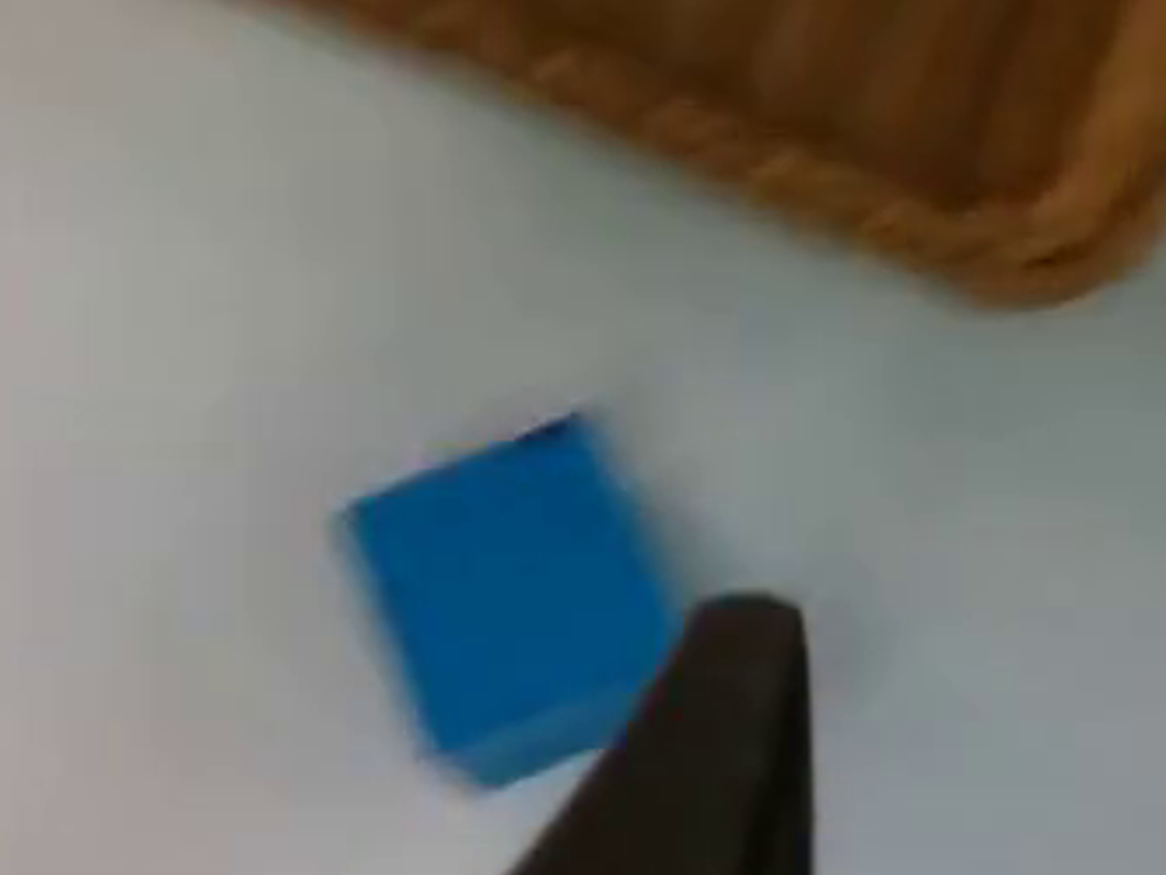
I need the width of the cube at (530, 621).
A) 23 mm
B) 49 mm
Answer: B) 49 mm
